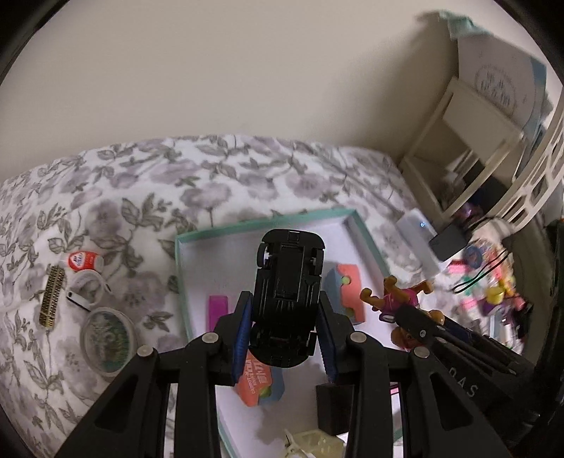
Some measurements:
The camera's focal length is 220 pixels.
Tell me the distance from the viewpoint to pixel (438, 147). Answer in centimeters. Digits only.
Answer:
46
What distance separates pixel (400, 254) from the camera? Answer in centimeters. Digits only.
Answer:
30
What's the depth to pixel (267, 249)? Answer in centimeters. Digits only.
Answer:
11
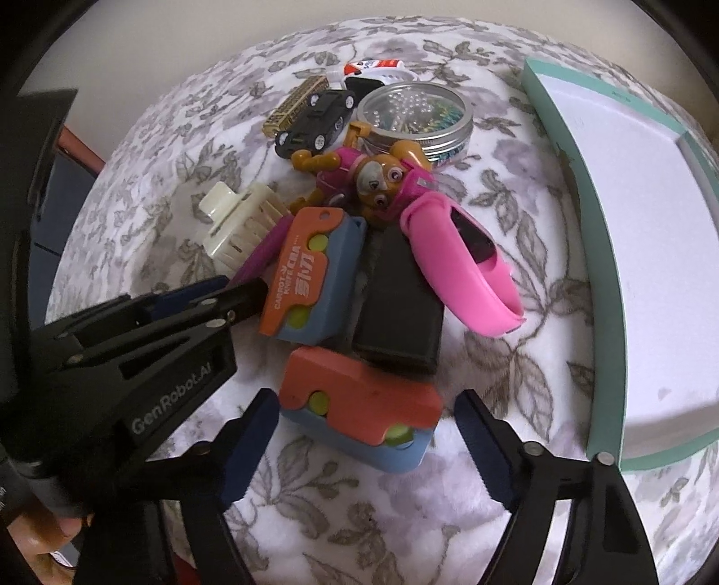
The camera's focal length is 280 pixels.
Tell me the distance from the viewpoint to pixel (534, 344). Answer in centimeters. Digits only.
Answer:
11
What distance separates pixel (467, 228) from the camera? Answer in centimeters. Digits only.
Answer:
10
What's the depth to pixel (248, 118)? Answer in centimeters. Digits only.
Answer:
21
